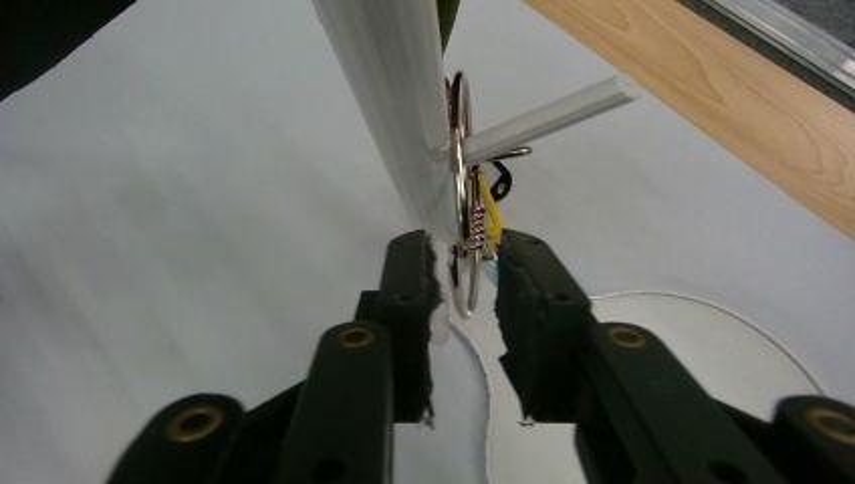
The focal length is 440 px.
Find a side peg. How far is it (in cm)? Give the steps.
Pixel: (549, 115)
Edge pixels: (465, 153), (634, 83)
Apparent size = sqrt((634 - 465)**2 + (153 - 83)**2) = 183 px
Physical size ~ 4.2 cm
Distance = focal length * physical size / apparent size = 440 * 4.2 / 183 = 10.1 cm
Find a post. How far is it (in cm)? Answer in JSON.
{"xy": [390, 91], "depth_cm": 8.5}
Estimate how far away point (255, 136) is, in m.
0.304
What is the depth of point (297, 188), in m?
0.289
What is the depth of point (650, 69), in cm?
30.2
